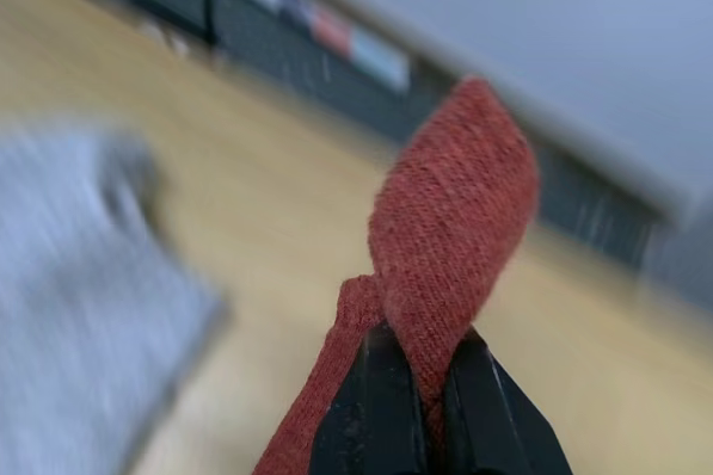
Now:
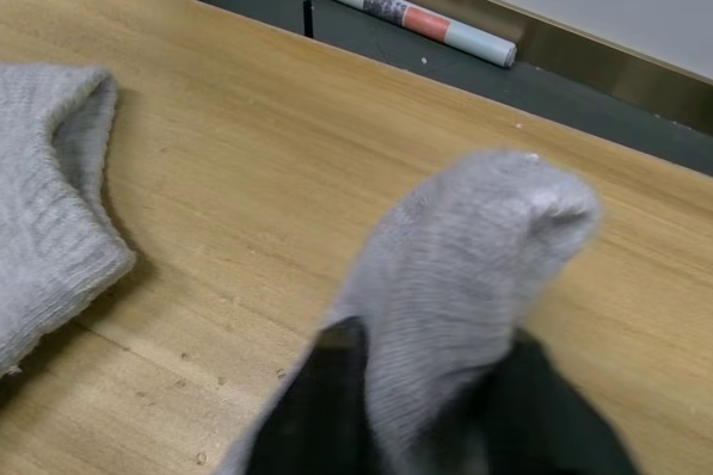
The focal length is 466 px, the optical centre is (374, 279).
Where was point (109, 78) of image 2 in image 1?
out of view
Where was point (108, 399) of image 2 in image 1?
out of view
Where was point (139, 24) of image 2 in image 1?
out of view
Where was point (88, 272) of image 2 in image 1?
out of view
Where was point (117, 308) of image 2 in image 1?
out of view
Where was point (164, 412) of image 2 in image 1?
out of view
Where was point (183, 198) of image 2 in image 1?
out of view
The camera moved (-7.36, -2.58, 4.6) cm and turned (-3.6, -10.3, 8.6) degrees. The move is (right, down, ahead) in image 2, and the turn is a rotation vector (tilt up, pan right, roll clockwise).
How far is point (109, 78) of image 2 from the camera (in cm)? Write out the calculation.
Same point in image 1: out of view, so can't triangulate
Estimated depth ~ 13.7 cm
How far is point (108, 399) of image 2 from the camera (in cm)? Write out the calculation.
Same point in image 1: out of view, so can't triangulate
Estimated depth ~ 11.0 cm
